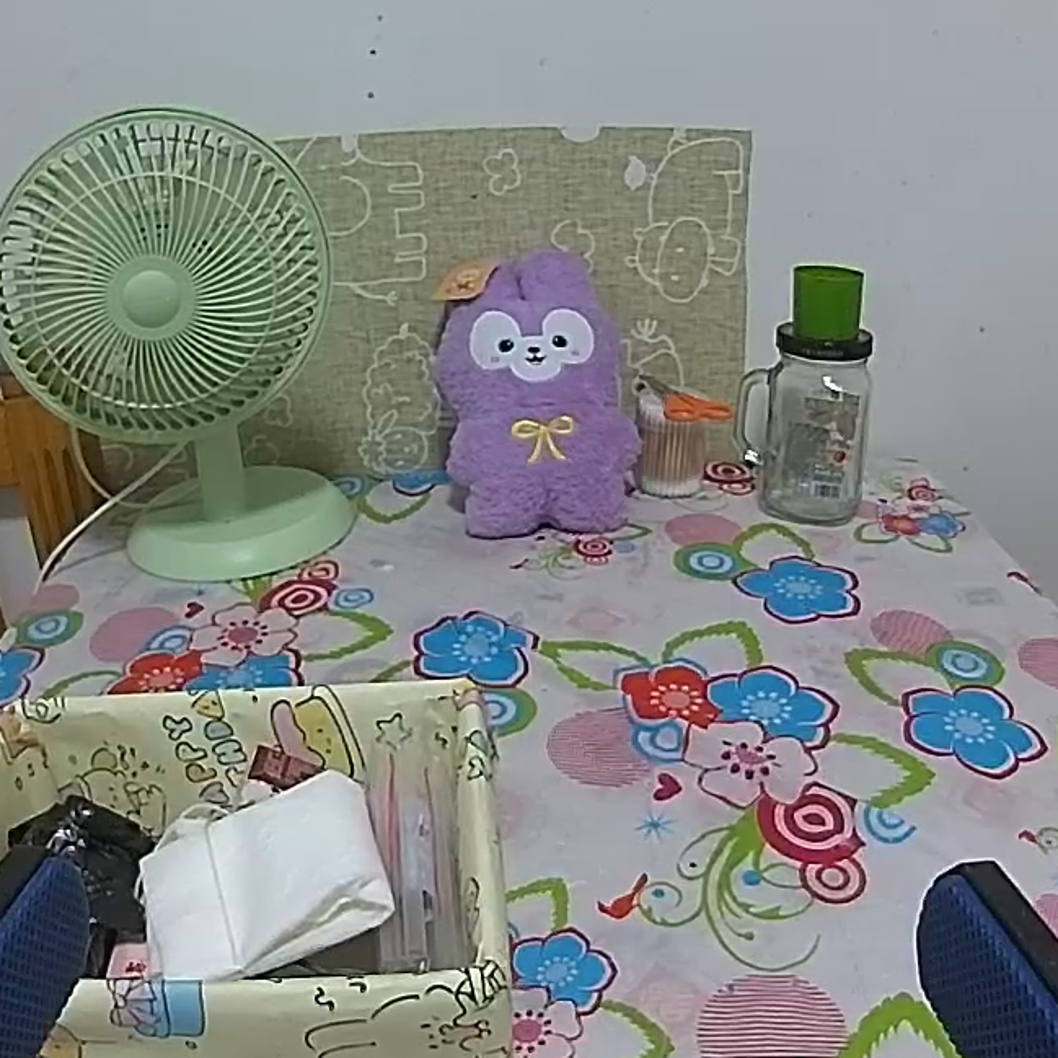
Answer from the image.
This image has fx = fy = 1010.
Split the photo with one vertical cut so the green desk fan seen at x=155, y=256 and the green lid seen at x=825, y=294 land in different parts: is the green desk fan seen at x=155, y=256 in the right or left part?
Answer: left
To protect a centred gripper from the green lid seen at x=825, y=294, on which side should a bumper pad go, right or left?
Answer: right
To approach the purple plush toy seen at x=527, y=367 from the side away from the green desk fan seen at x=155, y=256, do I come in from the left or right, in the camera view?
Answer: right
